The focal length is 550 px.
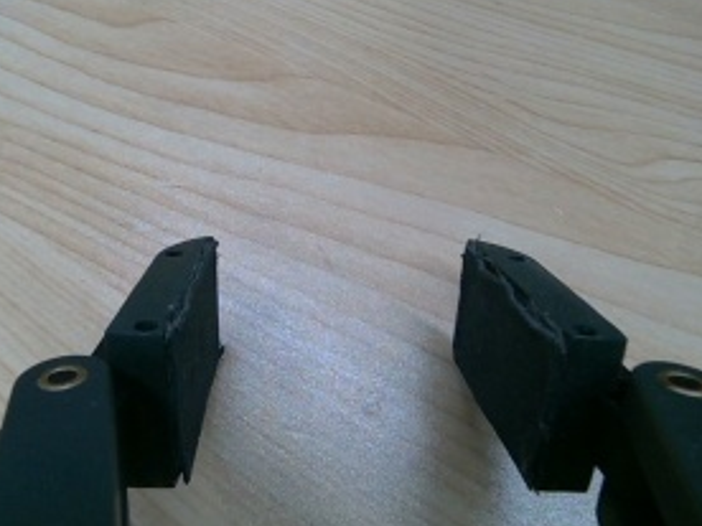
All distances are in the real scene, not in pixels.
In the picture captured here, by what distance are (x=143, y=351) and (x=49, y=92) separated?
11.6cm

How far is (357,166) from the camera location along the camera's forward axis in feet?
0.456

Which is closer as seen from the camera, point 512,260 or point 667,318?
point 512,260

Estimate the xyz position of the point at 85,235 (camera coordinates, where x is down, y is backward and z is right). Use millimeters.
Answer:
(-6, -119, -60)

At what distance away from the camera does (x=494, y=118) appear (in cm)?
15.5

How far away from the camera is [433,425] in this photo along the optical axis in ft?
0.332

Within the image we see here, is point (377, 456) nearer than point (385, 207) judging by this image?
Yes

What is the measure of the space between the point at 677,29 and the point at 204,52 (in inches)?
5.96

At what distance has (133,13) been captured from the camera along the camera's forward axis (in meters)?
0.172

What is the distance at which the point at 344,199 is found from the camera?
13.2 cm

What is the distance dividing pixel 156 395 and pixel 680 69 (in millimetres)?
180

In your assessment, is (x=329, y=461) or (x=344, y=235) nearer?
(x=329, y=461)

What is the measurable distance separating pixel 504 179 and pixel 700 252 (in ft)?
0.149

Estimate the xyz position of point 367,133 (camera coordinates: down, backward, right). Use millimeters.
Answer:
(-34, -147, 4)

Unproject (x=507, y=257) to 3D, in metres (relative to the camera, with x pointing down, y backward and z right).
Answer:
(-0.001, -0.088, 0.024)

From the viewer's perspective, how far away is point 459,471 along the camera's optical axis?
3.81 inches

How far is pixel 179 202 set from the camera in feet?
0.416

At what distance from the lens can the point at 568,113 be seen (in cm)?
15.9

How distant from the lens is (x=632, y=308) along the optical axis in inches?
4.76

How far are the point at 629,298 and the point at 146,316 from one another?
100 millimetres

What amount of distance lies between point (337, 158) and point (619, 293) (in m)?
0.071

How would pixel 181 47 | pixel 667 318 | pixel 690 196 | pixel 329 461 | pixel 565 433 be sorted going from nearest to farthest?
pixel 565 433 → pixel 329 461 → pixel 667 318 → pixel 690 196 → pixel 181 47

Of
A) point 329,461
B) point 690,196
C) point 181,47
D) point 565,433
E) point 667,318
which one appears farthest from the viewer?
point 181,47
